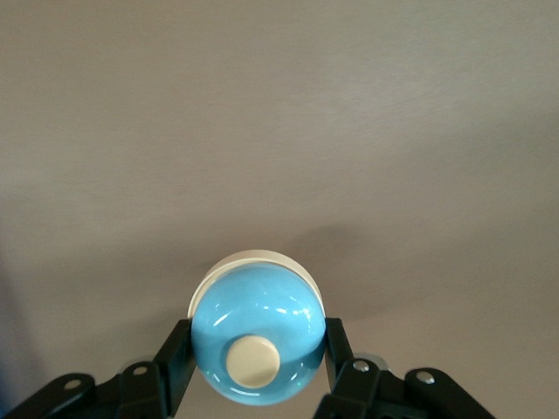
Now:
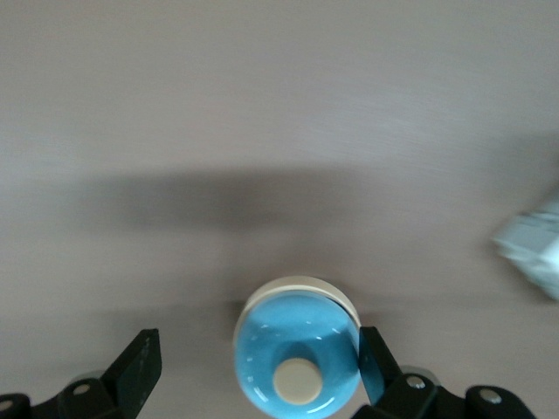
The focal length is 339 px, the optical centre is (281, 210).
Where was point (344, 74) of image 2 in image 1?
out of view
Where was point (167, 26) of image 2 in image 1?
out of view
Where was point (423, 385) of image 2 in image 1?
on the gripper
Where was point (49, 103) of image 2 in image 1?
out of view
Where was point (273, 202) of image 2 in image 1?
out of view
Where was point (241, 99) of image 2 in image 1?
out of view
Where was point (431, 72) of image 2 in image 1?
out of view
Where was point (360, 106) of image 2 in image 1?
out of view
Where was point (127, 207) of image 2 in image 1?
out of view
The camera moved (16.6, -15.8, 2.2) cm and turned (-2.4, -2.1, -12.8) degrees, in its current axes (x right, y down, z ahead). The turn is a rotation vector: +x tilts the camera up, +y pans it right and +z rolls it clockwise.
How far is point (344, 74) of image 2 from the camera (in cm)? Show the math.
Same point in image 1: out of view, so can't triangulate
Depth by eye ≈ 15.4 cm
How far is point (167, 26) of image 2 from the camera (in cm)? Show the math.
Same point in image 1: out of view, so can't triangulate
Depth by eye ≈ 15.7 cm
